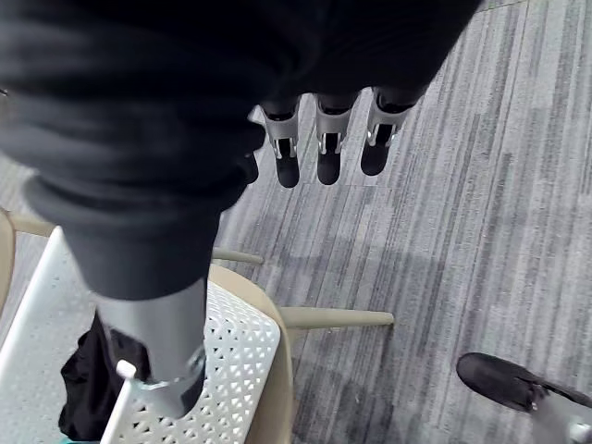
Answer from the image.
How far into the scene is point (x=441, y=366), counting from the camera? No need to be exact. 58 centimeters
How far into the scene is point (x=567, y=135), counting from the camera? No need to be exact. 57 centimeters
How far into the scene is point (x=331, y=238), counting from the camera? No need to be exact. 77 centimeters
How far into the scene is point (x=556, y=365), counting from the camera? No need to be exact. 50 centimeters
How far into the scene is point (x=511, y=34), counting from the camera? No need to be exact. 67 centimeters
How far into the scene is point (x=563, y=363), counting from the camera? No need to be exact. 50 centimeters
